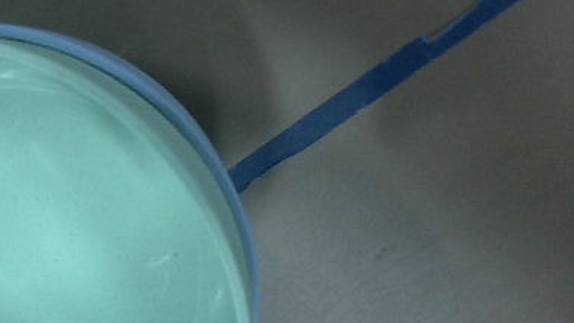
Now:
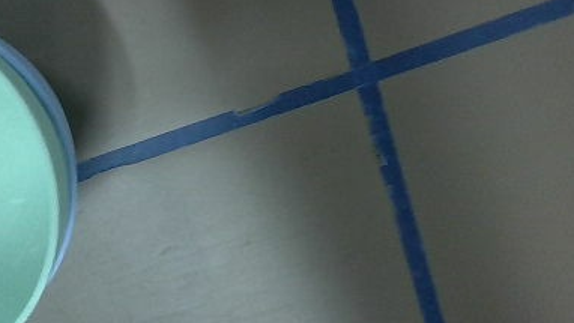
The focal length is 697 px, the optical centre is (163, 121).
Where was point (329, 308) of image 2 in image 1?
out of view
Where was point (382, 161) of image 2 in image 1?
out of view
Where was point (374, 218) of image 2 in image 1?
out of view
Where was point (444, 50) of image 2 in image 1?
out of view
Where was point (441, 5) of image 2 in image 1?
out of view
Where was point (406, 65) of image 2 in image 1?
out of view
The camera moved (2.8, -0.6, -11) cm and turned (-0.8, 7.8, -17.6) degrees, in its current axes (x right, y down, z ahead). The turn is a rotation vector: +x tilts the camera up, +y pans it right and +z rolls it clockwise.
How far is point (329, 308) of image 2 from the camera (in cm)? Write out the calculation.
Same point in image 1: out of view, so can't triangulate
Estimated depth ~ 38.6 cm
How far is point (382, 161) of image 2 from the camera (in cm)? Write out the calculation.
Same point in image 1: out of view, so can't triangulate
Estimated depth ~ 36.5 cm
